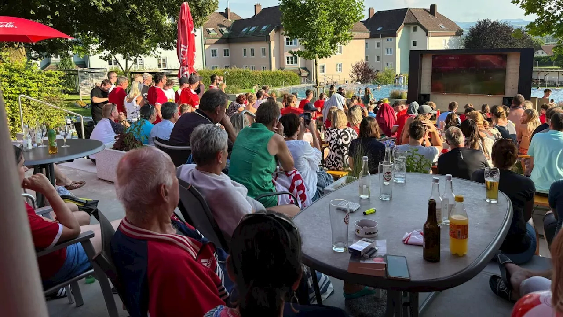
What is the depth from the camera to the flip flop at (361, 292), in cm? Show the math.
Edges: (343, 296), (374, 289)
Physical size across the line of sight ≈ 21.7 cm
Size in pixels = √((374 - 343)² + (296 - 289)²) = 32 px
Focal length ≈ 450 px
Distance from the camera = focal length × physical size / size in pixels = 450 × 21.7 / 32 = 305.2 cm
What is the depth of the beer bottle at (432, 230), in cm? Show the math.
Edges: (431, 199), (431, 262)
Physical size across the line of sight ≈ 30.0 cm
Size in pixels = 262 - 199 = 63 px
Distance from the camera = focal length × physical size / size in pixels = 450 × 30.0 / 63 = 214.3 cm
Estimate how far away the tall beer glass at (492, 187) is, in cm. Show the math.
Edges: (491, 167), (491, 203)
Physical size across the line of sight ≈ 23.2 cm
Size in pixels = 203 - 167 = 36 px
Distance from the camera = focal length × physical size / size in pixels = 450 × 23.2 / 36 = 290.0 cm
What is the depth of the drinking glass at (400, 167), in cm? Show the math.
Edges: (397, 146), (397, 183)
Physical size across the line of sight ≈ 28.1 cm
Size in pixels = 183 - 146 = 37 px
Distance from the camera = focal length × physical size / size in pixels = 450 × 28.1 / 37 = 341.8 cm
